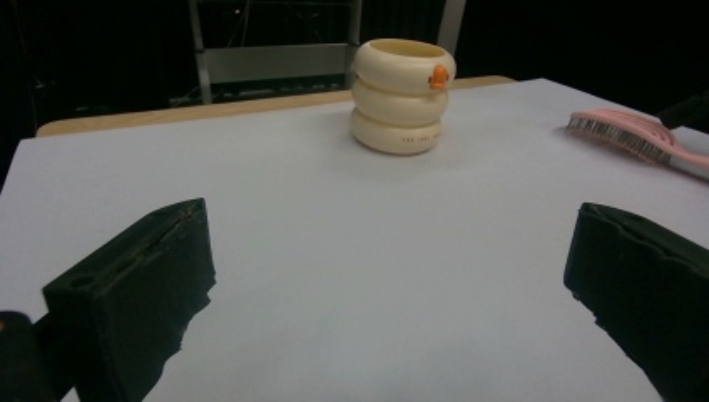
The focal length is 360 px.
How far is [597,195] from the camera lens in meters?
0.354

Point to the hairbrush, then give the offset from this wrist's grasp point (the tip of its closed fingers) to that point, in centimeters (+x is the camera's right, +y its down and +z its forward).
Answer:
(632,139), offset (31.3, -7.9, 30.4)

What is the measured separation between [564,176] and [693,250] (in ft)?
1.150

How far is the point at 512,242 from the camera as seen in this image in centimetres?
28.3

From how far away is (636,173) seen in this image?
40.0 centimetres

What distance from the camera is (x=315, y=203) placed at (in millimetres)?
303

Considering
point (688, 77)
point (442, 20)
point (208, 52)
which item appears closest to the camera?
point (688, 77)

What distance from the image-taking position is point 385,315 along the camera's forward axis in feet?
0.708

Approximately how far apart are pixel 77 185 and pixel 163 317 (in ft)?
0.994

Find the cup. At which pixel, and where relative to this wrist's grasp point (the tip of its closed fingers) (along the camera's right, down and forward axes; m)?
(403, 96), offset (0.038, -0.109, 0.236)

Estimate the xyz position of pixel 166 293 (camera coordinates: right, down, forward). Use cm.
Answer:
(-3.6, 1.7, 6.8)

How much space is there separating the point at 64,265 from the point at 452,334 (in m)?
0.243

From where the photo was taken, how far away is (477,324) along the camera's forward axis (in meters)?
0.216

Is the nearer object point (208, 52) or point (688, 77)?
point (688, 77)

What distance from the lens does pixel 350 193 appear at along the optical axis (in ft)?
1.050

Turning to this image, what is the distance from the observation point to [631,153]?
0.445 meters

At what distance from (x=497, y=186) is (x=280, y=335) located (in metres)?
0.250

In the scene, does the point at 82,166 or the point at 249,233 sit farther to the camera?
the point at 82,166

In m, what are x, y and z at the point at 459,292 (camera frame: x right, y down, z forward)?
(0.068, 0.059, 0.235)
